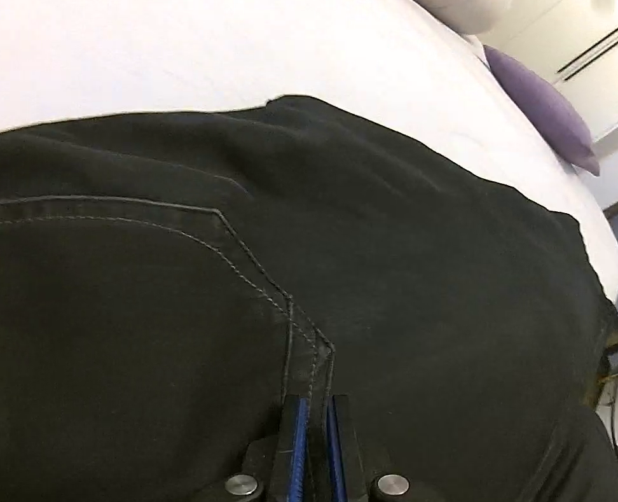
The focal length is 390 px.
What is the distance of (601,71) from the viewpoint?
1618 millimetres

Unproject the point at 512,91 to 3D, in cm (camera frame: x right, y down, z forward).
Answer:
(56.1, -46.8, 93.7)

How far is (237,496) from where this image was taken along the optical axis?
6.3cm

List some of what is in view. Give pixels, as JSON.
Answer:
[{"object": "black pants", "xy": [135, 312]}, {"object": "white bed", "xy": [103, 25]}]

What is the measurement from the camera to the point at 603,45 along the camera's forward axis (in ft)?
5.099

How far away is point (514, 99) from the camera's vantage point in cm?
93.7

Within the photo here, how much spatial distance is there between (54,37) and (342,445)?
0.249 m

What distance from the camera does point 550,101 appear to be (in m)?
0.873

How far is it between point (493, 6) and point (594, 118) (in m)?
1.320

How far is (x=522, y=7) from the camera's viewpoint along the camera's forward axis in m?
1.815

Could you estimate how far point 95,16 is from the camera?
7.69 inches

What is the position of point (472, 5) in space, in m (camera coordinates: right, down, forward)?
(0.486, -0.777, 0.959)

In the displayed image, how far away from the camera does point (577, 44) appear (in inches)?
65.54
